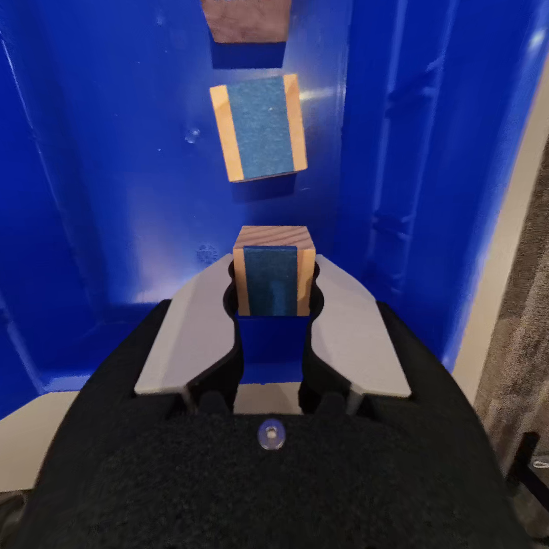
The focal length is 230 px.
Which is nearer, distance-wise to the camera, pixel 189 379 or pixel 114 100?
pixel 189 379

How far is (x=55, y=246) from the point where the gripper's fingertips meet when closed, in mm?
141

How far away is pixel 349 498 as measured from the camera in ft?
0.134

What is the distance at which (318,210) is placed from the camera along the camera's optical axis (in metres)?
0.156

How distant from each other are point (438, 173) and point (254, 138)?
76mm

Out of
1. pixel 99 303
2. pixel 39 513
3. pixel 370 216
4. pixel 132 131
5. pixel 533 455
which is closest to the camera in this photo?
pixel 39 513

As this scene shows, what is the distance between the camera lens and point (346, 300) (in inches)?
3.63

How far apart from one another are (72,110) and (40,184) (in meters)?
0.047

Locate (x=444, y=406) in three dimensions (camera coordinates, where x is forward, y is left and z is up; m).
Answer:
(0.058, -0.043, -0.033)

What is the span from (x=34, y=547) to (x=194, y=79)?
0.591 feet

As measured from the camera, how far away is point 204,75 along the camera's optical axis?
0.129 metres

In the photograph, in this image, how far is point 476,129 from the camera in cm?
6.1

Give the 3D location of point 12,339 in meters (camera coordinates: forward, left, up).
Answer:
(0.125, 0.142, -0.035)

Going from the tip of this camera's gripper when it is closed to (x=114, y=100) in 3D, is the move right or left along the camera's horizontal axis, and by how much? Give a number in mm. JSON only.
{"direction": "left", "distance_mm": 91}

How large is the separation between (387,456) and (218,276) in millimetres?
84

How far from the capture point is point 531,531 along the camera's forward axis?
1582 mm

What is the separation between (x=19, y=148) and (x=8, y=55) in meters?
0.046

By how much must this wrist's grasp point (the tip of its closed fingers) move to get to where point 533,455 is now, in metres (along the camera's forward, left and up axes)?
(1.236, -1.555, -1.095)

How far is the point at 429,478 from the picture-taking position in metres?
0.043

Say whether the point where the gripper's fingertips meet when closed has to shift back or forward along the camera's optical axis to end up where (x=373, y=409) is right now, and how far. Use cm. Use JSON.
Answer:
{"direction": "back", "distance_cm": 8.6}

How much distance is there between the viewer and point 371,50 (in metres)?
0.105

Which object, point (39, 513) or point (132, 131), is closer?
point (39, 513)

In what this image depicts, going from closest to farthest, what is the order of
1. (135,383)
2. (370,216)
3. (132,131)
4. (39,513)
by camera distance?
(39,513) → (135,383) → (370,216) → (132,131)

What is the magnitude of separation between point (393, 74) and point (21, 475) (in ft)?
1.501

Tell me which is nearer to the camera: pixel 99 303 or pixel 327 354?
pixel 327 354

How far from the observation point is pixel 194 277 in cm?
10.5

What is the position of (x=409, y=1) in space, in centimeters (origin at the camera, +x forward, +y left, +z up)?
(8.2, -4.8, 9.7)
